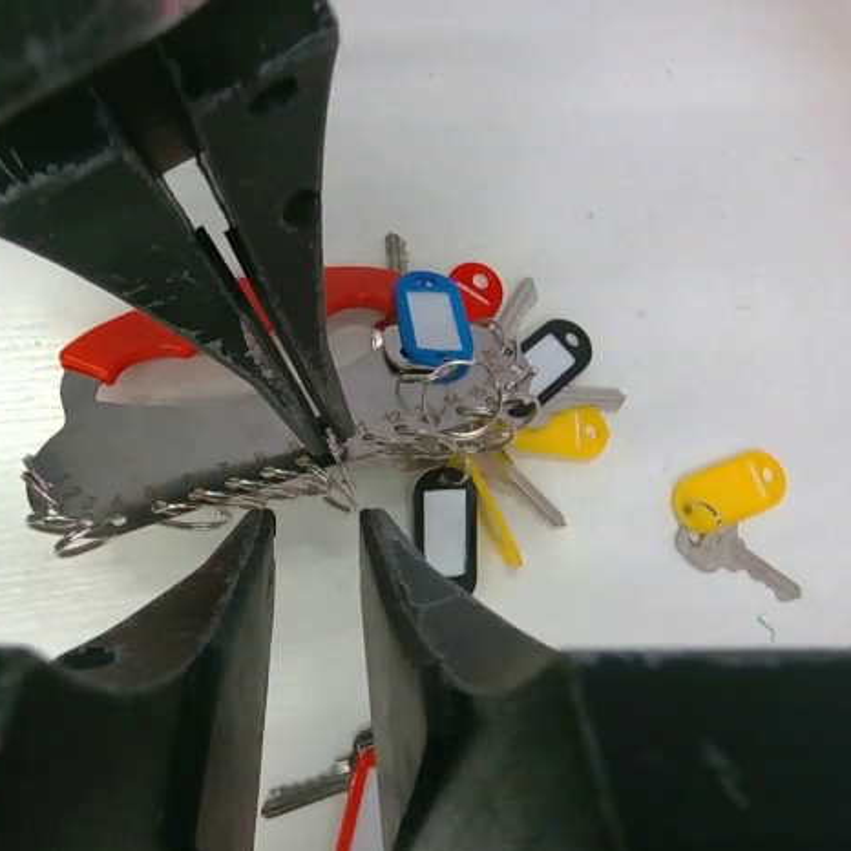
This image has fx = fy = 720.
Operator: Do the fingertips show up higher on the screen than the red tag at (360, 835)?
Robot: Yes.
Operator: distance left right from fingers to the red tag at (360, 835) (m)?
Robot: My estimate is 0.012 meters right.
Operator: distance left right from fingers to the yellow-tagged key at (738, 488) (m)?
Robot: My estimate is 0.154 meters right.
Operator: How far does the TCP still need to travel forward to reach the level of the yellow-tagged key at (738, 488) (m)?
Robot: Something like 0.069 meters.
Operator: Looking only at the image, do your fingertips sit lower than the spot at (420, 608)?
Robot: No.
